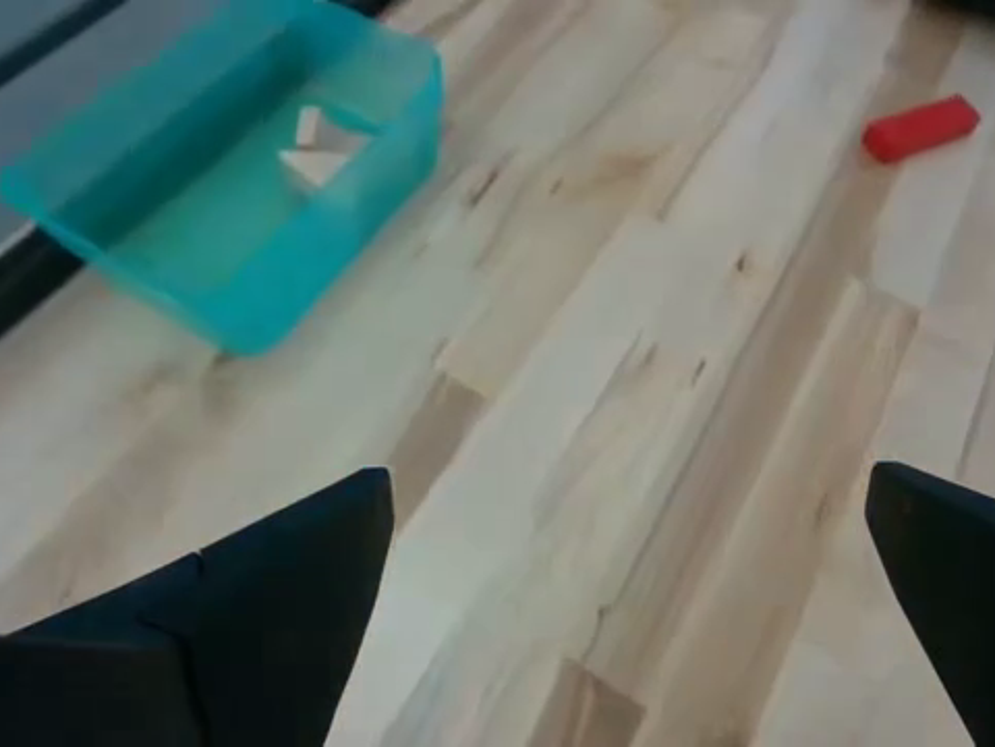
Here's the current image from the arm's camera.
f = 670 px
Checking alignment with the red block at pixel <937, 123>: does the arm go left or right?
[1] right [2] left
1
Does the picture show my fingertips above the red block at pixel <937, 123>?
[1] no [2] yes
1
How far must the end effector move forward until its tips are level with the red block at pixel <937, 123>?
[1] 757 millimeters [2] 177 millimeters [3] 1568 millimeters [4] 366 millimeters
4
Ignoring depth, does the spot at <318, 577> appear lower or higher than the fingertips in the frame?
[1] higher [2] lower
2
